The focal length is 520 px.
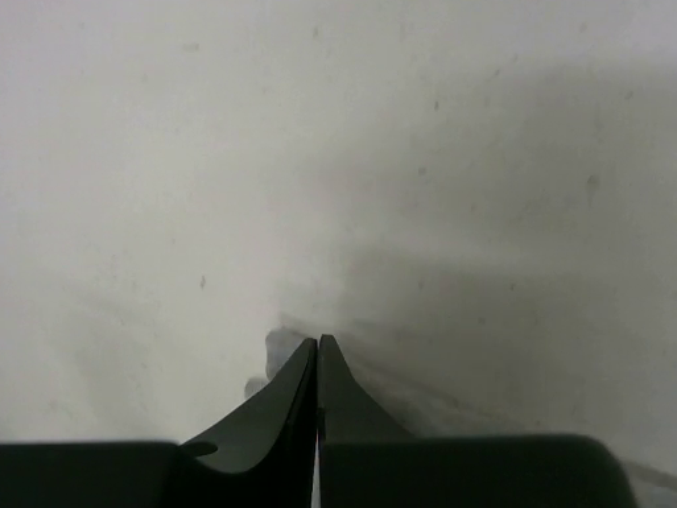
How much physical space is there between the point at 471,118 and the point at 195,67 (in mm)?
106

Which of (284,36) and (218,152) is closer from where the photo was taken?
(284,36)

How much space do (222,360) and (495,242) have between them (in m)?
0.13

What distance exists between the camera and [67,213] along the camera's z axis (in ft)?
0.90

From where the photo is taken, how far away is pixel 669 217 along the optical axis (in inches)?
4.03

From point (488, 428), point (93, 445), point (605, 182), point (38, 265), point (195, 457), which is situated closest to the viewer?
point (93, 445)

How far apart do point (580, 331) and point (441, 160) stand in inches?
2.07

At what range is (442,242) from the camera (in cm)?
13.6

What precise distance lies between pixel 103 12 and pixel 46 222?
13.4cm

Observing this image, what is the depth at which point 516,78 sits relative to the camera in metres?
0.12

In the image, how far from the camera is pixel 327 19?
0.474ft

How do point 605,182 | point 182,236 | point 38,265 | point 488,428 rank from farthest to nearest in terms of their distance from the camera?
1. point 38,265
2. point 182,236
3. point 488,428
4. point 605,182

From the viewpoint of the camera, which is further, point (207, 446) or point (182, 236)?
point (182, 236)

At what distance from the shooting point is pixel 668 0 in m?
0.10

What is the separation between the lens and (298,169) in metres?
0.16

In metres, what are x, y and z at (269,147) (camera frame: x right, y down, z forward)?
(-0.022, -0.034, 0.169)

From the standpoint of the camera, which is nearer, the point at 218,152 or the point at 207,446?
the point at 207,446

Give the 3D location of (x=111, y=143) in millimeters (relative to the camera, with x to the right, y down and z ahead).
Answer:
(-100, -49, 230)

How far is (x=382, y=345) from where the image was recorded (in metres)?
0.15

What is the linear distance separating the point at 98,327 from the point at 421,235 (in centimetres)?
21.3

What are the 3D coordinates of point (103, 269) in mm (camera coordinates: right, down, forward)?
(-119, 8, 261)

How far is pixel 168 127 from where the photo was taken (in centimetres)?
20.1

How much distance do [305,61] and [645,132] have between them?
0.301ft
